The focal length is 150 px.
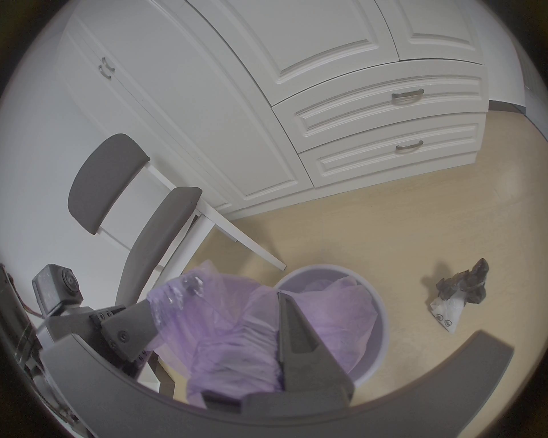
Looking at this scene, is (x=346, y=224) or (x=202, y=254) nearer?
(x=346, y=224)

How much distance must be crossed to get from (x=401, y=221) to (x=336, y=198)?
28.8 centimetres

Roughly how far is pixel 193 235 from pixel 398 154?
69.1 centimetres

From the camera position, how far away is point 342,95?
1.022 feet

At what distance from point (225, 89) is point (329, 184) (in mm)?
525

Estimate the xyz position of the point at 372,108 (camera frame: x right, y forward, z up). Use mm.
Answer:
(286, 318, 322)

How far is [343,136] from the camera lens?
413mm

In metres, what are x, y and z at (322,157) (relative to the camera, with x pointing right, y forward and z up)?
(0.175, 0.499, 0.223)

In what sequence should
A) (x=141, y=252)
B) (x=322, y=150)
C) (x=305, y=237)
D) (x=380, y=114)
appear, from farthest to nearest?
(x=305, y=237)
(x=322, y=150)
(x=380, y=114)
(x=141, y=252)

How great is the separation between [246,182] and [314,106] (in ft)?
1.372

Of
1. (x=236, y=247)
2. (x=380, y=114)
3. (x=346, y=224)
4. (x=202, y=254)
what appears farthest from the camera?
(x=202, y=254)

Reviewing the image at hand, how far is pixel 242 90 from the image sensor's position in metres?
0.344

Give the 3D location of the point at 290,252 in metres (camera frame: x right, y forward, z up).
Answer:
(0.070, 0.602, -0.135)

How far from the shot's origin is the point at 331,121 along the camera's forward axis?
0.382 meters

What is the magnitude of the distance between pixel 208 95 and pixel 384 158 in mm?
640

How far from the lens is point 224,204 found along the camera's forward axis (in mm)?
825

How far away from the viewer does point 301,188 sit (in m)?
0.639

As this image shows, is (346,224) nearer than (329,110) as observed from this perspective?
No

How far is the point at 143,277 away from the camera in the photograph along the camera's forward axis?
0.222m

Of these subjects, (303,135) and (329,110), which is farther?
(303,135)

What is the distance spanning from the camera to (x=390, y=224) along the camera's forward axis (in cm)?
43.6

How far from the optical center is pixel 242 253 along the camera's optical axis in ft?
2.454

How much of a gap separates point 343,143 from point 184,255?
56.8 centimetres
